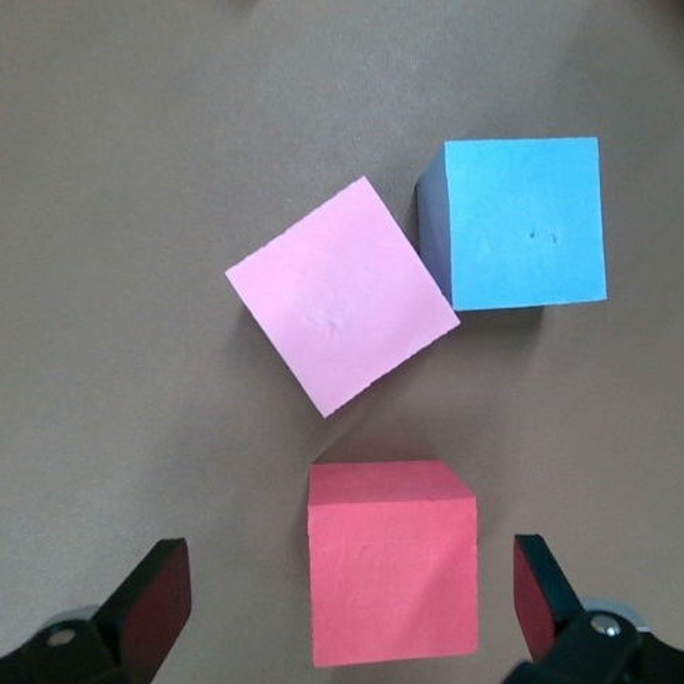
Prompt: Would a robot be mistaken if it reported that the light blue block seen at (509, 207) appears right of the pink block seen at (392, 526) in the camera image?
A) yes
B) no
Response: B

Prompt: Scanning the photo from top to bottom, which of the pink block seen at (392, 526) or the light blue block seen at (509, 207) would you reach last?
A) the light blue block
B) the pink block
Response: B

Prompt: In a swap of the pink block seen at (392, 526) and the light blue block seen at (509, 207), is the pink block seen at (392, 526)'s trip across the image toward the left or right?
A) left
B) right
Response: B

